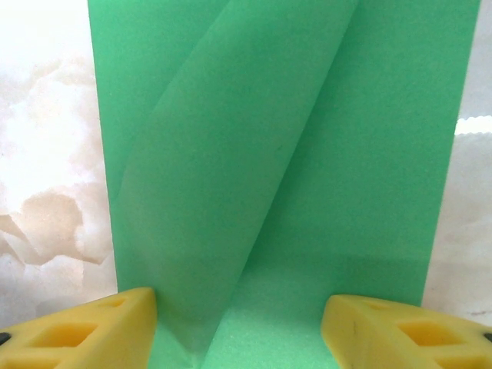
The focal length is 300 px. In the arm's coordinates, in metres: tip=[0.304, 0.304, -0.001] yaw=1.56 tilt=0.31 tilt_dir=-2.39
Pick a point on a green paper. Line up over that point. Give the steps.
Green paper: pixel (209, 84)
Spot straight below the gripper: (248, 301)
Error right in the picture ~ -0.009 m
Error up in the picture ~ 0.064 m
Picture right, in the arm's axes = (cos(yaw), sin(yaw)) = (cos(1.56), sin(1.56)) = (0.011, 1.000)
Picture up, in the arm's axes = (-sin(yaw), cos(yaw)) = (-1.000, 0.011)
Move = error right * picture right + error up * picture up = -0.009 * (0.011, 1.000) + 0.064 * (-1.000, 0.011) = (-0.064, -0.008) m
New position = tip + move = (0.304, 0.304) + (-0.064, -0.008) = (0.240, 0.296) m
Length of the move = sqrt((-0.064)**2 + (-0.008)**2) = 0.064 m
Lined up to begin with (within 0.02 m)? 0.064 >= 0.02, so no
